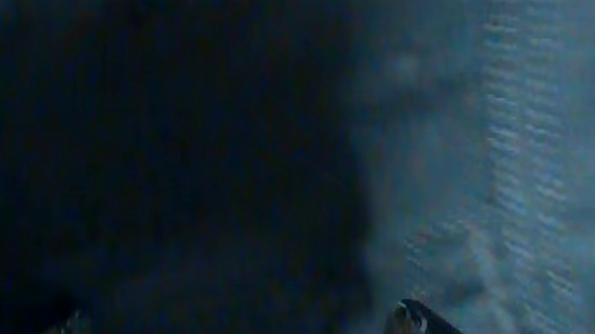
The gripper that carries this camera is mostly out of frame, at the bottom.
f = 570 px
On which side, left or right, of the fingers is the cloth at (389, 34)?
right
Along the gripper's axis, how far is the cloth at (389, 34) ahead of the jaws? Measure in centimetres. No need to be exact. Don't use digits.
seven centimetres
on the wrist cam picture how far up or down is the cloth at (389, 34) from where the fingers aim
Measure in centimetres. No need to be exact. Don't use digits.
up by three centimetres
